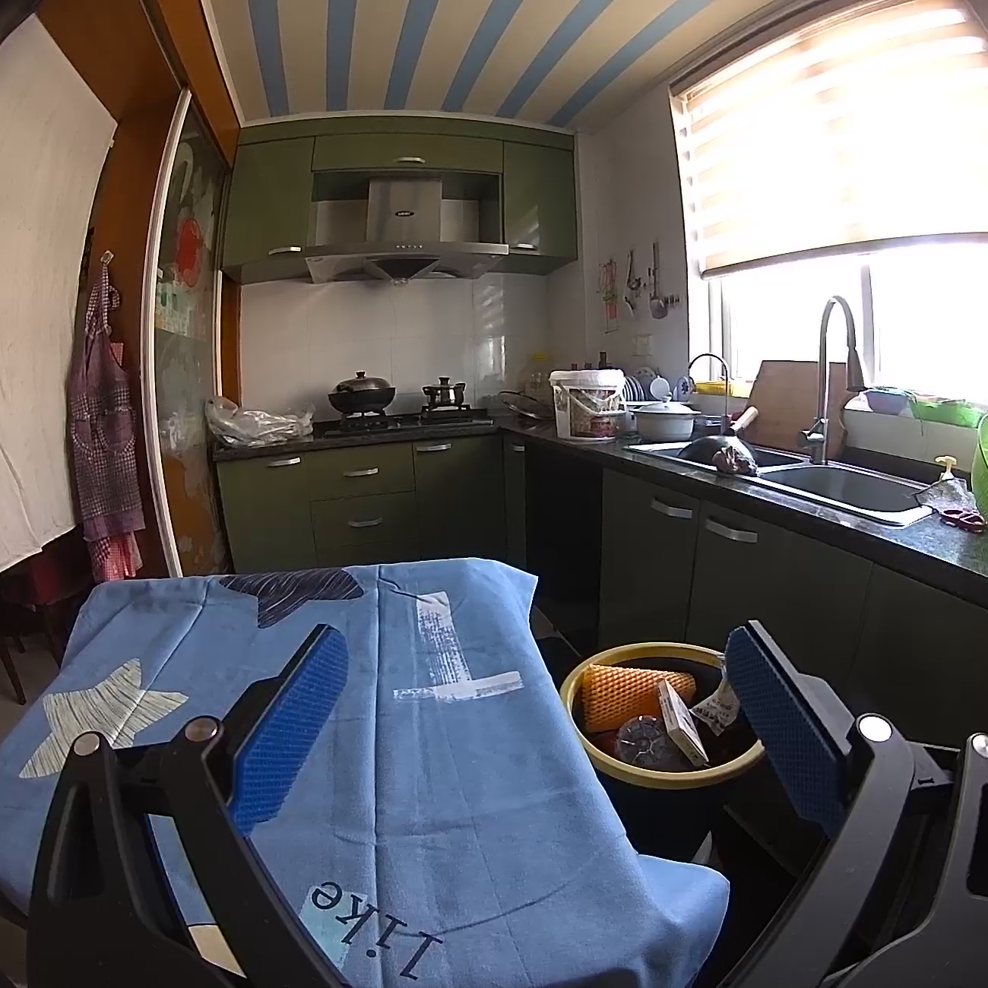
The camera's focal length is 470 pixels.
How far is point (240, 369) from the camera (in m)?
2.02
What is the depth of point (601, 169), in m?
1.91
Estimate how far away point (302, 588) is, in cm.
56.8
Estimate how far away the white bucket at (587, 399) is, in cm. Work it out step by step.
Actual size ≈ 21.4 cm
Edges: (554, 407), (623, 404)
Size in the image = √((623 - 554)² + (407 - 404)²) = 69 px
Depth = focal length · actual size / size in the image = 470 · 21.4 / 69 = 145.8 cm
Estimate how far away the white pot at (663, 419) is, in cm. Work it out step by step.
Actual size ≈ 18.3 cm
Edges: (636, 421), (694, 421)
Size in the image = 694 - 636 = 58 px
Depth = focal length · actual size / size in the image = 470 · 18.3 / 58 = 148.3 cm
